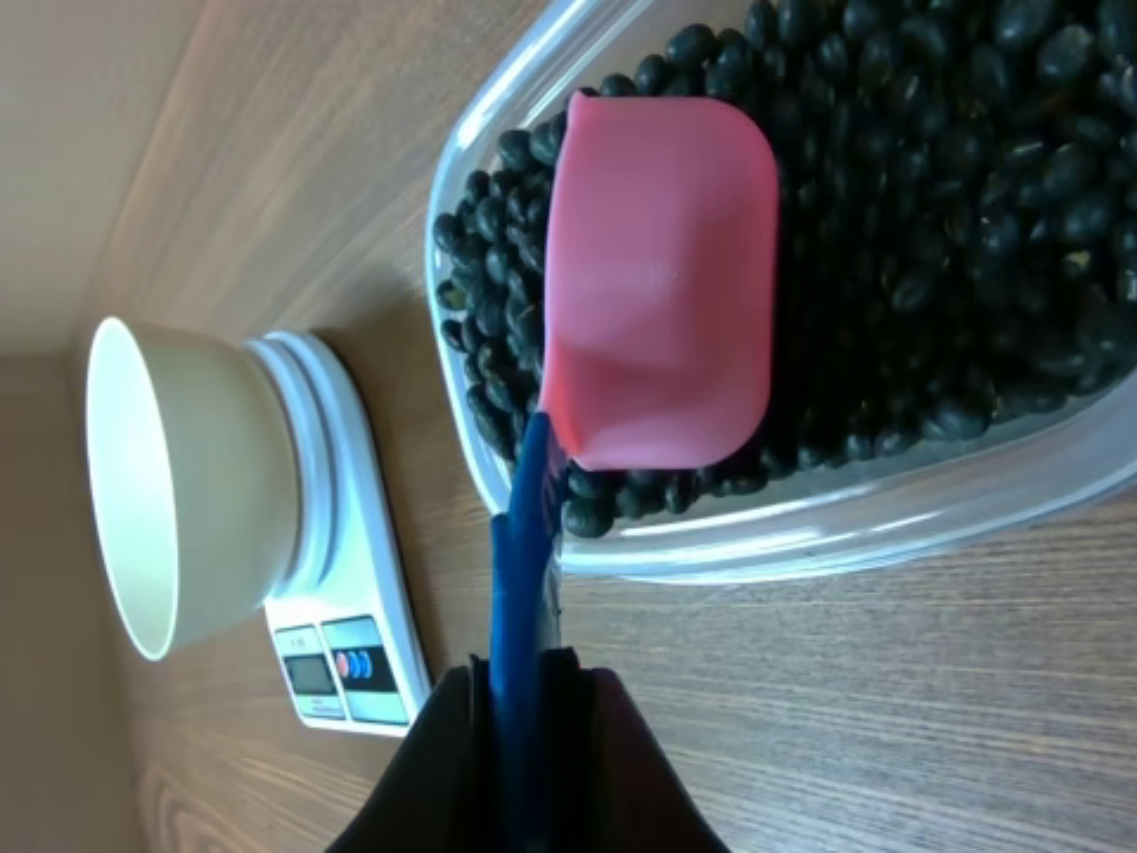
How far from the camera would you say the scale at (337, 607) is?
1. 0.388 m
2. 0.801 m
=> 1. 0.388 m
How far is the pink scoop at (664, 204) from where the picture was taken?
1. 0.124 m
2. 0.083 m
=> 1. 0.124 m
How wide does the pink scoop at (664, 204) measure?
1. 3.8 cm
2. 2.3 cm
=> 1. 3.8 cm
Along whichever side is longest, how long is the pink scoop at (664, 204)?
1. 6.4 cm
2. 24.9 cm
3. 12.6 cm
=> 1. 6.4 cm
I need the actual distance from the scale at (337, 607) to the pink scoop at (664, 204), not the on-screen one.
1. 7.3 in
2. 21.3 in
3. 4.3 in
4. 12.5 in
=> 4. 12.5 in
